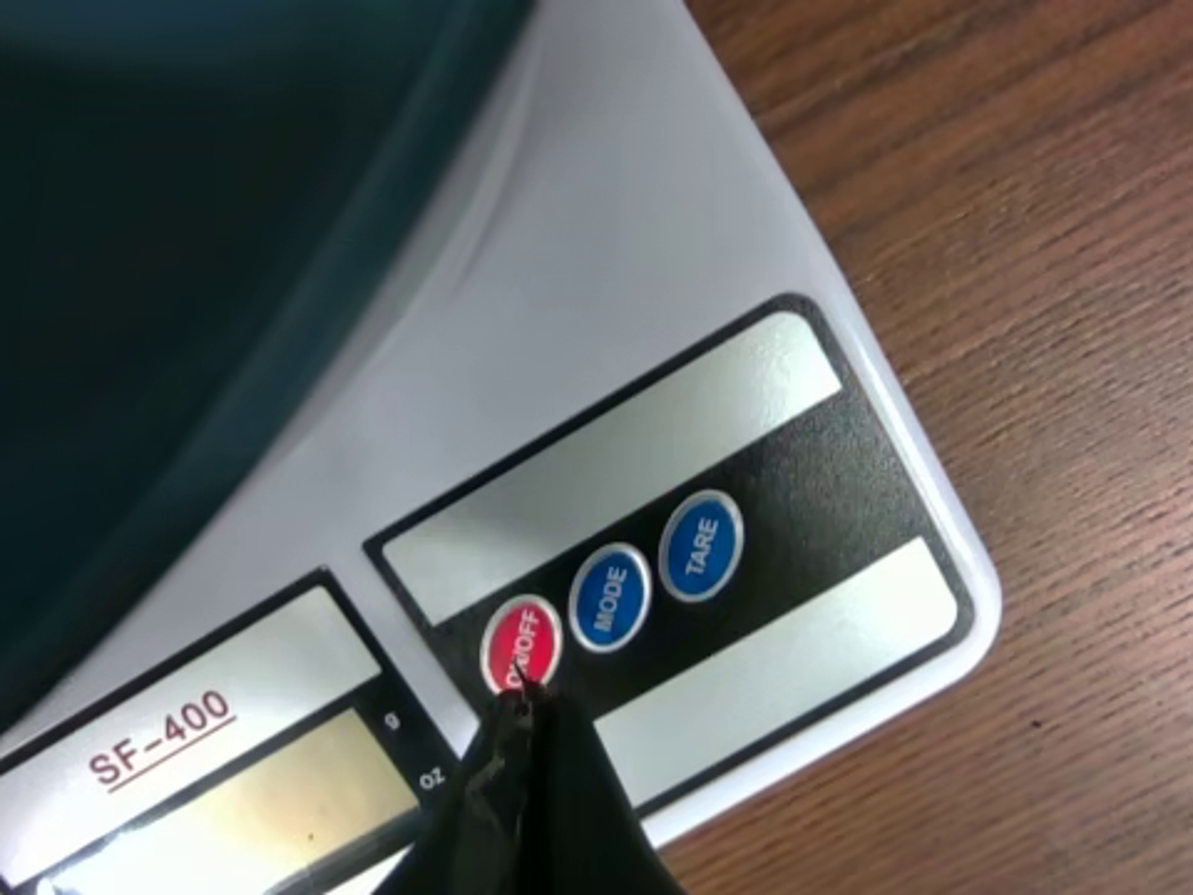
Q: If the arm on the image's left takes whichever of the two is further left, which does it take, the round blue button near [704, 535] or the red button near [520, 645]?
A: the red button
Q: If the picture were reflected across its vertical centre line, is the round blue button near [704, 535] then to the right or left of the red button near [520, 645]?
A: left
